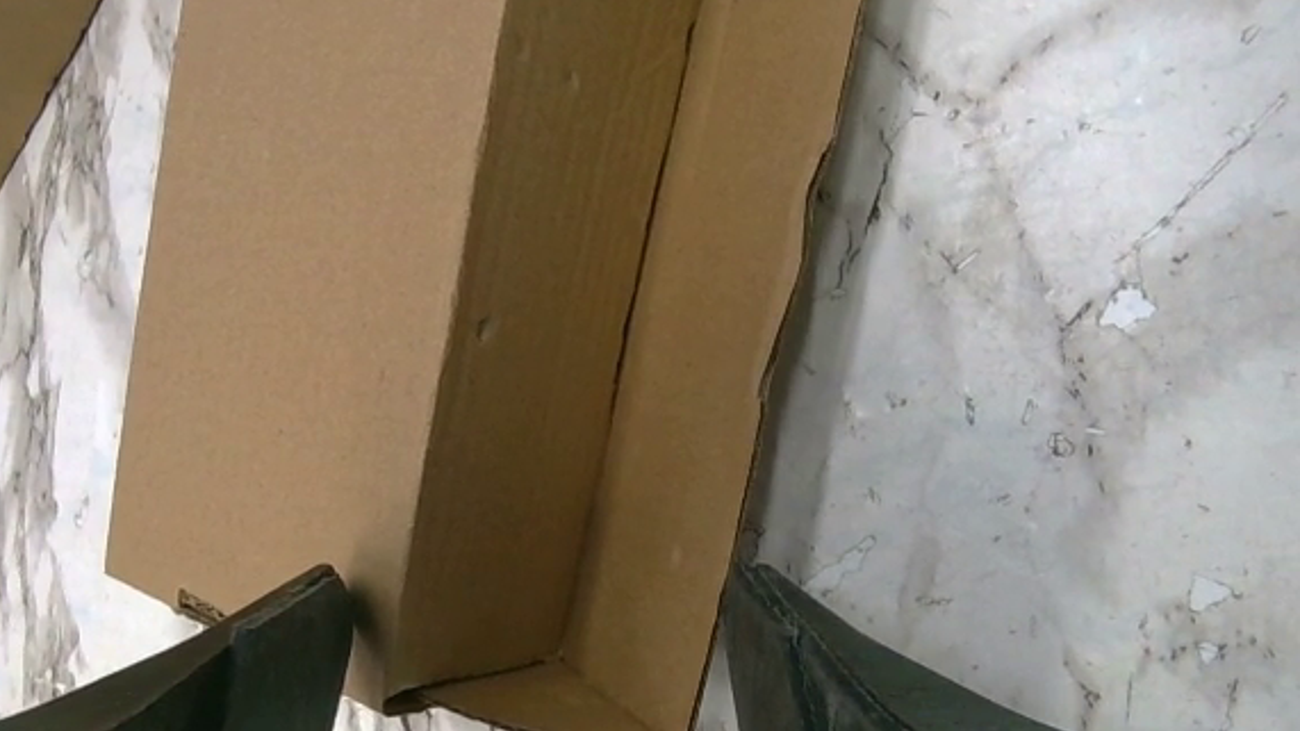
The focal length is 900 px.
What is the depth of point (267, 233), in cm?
16.7
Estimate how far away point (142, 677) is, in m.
0.096
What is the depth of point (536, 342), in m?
0.159
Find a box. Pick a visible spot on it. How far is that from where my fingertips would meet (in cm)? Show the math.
Where the fingertips would meet: pixel (536, 585), depth: about 14.9 cm
Box: pixel (476, 222), depth: about 14.4 cm
Forward = object depth - fingertip depth = 14.4 - 14.9 = -0.5 cm
Right of the fingertips: about -0.9 cm
Down from the fingertips: about -5.9 cm
Total distance = sqrt(forward^2 + right^2 + down^2) = sqrt((-0.5)^2 + (-0.9)^2 + (-5.9)^2) = 6.0 cm
